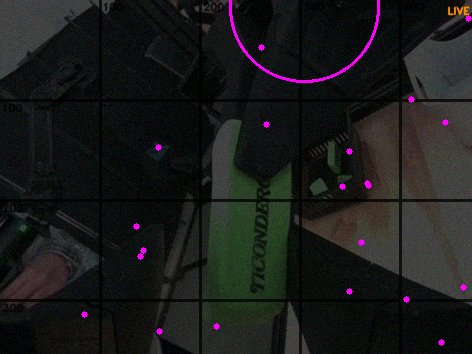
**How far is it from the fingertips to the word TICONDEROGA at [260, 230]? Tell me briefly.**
The separation between the fingertips and the word TICONDEROGA at [260, 230] measures 1.9 centimeters.

